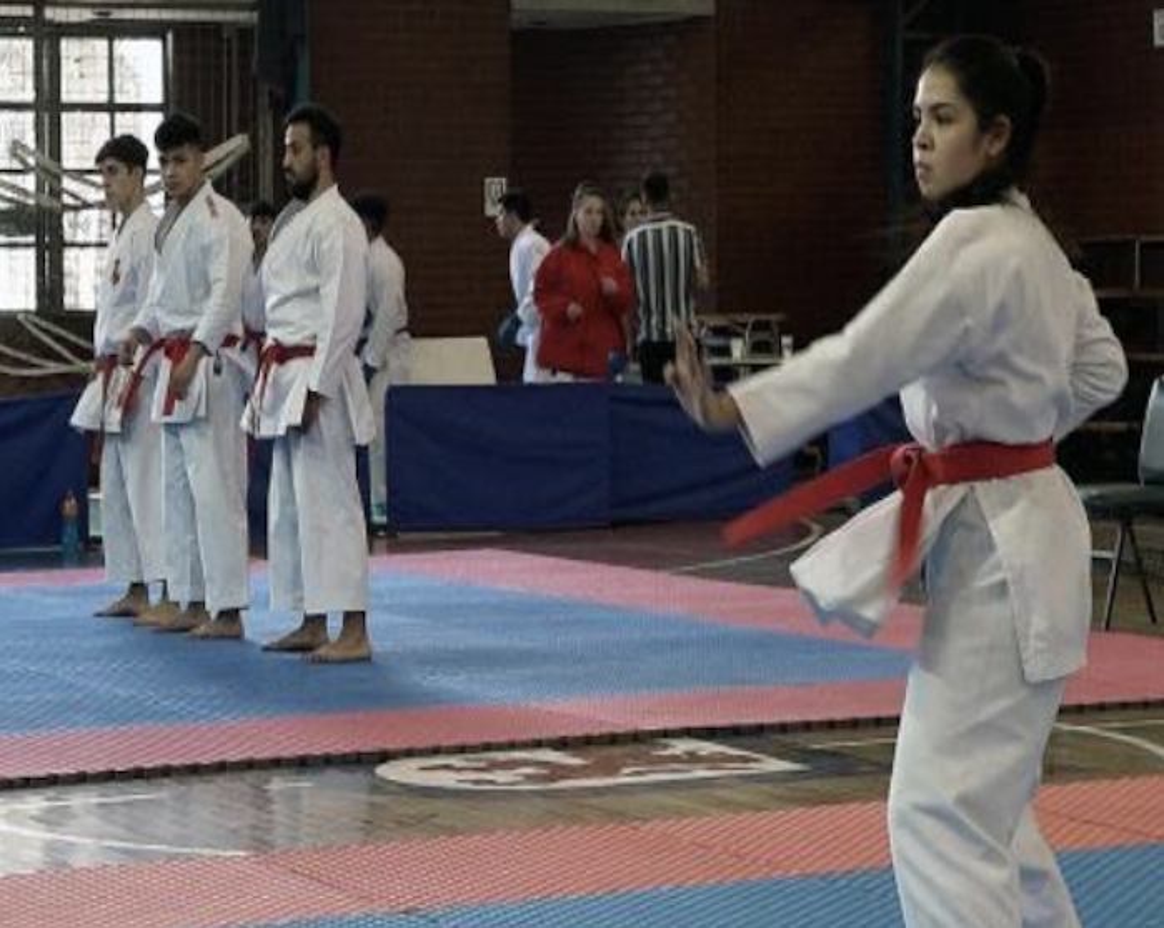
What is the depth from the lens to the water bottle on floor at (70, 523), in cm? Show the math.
Edge pixels: (70, 490), (70, 565)
Real size across the line of sight ≈ 37.3 cm
Size in pixels = 565 − 490 = 75 px
Focal length ≈ 2670 px
Depth = focal length × real size / size in pixels = 2670 × 37.3 / 75 = 1327.9 cm
